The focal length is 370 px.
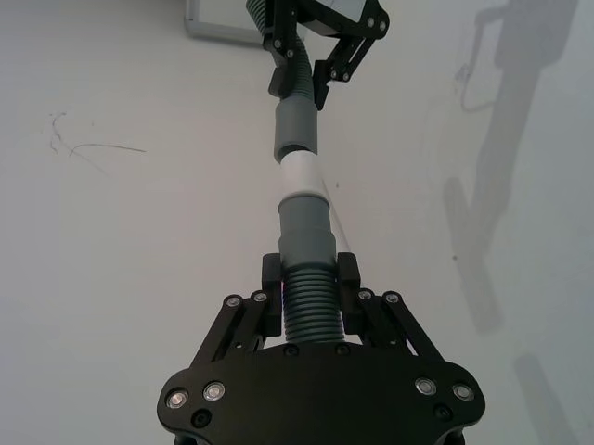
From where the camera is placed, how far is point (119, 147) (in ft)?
1.92

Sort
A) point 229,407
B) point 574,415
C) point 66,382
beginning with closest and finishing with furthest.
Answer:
point 229,407 → point 574,415 → point 66,382

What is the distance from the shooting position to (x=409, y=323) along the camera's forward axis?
154 mm

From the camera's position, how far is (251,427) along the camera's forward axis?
112mm

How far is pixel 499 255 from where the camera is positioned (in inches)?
13.31

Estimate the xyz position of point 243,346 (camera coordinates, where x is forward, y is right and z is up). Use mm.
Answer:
(148, -22, -52)

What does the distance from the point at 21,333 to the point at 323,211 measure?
452 mm

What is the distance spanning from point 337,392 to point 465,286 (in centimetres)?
29.8

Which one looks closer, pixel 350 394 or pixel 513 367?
pixel 350 394

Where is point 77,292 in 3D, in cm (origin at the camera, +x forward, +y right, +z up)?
(49.0, -29.9, -10.2)

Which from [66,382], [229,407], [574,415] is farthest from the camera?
[66,382]

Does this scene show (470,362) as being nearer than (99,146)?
Yes

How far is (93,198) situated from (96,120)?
0.14 m

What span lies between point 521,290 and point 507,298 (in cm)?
1.5

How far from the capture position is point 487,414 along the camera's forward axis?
0.32 m

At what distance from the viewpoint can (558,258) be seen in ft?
0.94

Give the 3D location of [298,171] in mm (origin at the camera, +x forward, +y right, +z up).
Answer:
(230, 0, 28)

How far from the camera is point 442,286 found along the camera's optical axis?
0.40 meters

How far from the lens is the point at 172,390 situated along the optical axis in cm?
12.4

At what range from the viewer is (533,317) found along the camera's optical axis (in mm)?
299

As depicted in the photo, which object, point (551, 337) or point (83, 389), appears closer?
point (551, 337)

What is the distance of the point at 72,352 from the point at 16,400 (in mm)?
68

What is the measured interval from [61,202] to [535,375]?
607 mm
